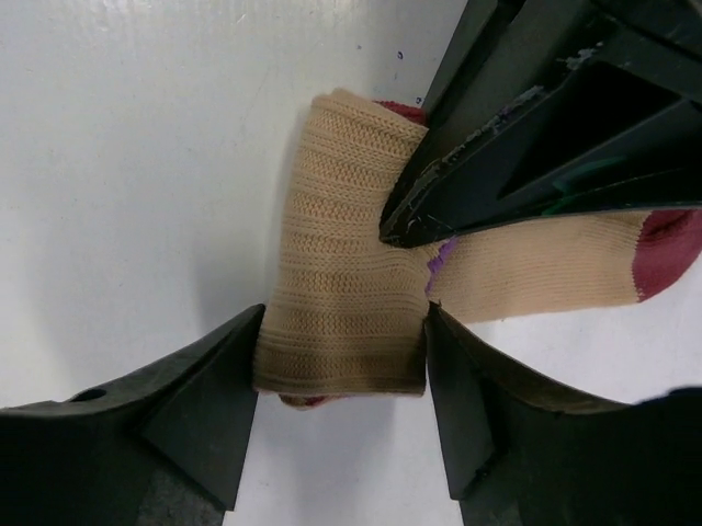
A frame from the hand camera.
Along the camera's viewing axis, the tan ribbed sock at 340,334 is 12 centimeters out.
